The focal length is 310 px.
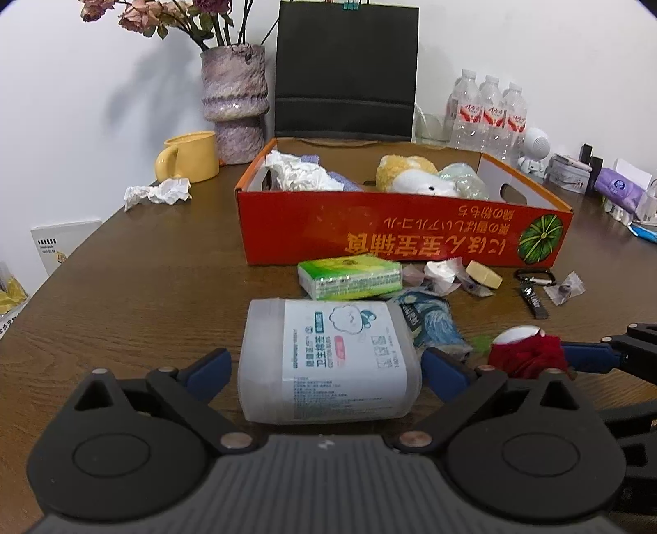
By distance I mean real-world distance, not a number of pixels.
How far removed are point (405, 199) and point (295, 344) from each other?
0.491 feet

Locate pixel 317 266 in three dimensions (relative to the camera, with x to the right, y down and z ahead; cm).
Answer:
(-0.7, -0.7, 22.7)

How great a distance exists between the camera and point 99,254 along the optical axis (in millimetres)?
292

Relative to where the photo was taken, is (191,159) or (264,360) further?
(191,159)

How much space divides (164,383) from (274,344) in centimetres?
6.5

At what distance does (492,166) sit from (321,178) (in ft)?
0.888

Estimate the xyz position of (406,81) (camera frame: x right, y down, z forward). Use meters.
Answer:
(0.143, -0.352, 0.463)

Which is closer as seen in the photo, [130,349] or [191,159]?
[130,349]

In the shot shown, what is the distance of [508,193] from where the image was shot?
0.362 meters

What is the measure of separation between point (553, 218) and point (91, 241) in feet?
1.779

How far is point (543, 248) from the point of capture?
0.863 feet

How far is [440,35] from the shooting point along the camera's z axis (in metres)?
0.487

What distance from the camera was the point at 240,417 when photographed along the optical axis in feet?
0.506

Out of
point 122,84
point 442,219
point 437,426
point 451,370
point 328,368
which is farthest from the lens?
point 122,84

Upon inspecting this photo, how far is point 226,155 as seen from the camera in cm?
55.1

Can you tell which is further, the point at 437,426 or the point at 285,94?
the point at 285,94

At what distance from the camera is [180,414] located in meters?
0.066

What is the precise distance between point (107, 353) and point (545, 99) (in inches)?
37.58

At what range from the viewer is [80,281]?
24.8 cm

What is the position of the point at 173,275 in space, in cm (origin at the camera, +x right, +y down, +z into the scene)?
(-14.4, 0.0, 26.2)

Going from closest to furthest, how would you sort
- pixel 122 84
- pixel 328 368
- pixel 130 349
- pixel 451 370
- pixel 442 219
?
1. pixel 451 370
2. pixel 328 368
3. pixel 130 349
4. pixel 442 219
5. pixel 122 84

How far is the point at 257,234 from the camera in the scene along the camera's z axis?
249 mm

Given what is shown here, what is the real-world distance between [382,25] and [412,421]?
1.925ft
